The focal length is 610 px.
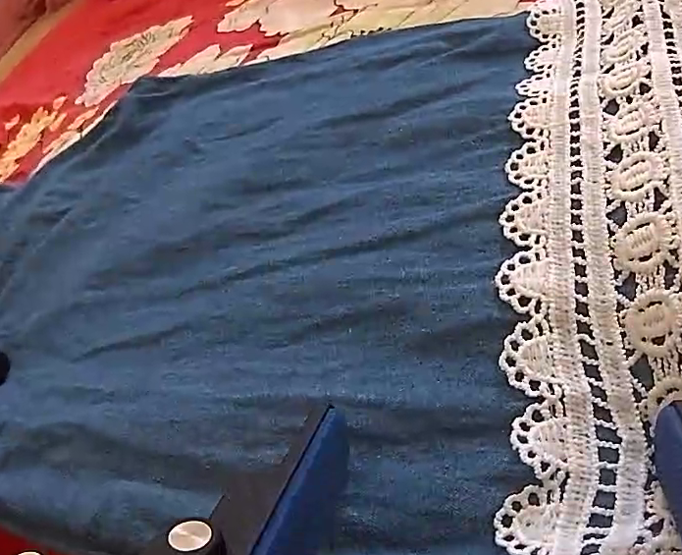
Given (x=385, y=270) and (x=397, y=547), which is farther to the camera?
(x=385, y=270)

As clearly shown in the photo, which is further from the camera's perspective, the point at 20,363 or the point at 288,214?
the point at 20,363

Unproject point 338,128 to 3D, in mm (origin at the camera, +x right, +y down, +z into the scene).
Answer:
(-2, -51, 203)

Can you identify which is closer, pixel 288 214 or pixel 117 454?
pixel 117 454

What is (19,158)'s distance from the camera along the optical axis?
42.4 cm

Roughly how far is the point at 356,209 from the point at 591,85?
3.07 inches

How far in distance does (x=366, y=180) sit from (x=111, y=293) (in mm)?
96

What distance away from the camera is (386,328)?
0.143m

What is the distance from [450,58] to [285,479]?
0.163 metres

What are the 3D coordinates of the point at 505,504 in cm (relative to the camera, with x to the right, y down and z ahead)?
(3.0, 4.4, 10.7)

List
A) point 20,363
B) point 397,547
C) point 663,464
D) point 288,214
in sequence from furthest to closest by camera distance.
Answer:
point 20,363, point 288,214, point 397,547, point 663,464

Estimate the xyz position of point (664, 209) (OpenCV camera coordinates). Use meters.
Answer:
(0.072, -0.015, 0.120)

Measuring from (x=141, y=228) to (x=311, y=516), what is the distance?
0.491 ft

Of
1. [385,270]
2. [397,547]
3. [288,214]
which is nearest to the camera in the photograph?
[397,547]

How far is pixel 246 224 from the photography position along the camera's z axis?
7.66 inches

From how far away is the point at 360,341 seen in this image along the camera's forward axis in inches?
5.65

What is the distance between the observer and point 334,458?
110mm

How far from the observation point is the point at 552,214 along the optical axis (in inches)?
5.44

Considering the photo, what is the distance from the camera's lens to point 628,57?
6.12 inches

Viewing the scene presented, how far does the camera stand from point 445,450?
0.119m

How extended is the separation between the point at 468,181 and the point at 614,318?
6.0 centimetres

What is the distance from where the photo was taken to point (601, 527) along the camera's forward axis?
0.097 metres

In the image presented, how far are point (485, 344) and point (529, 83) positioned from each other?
0.094 meters
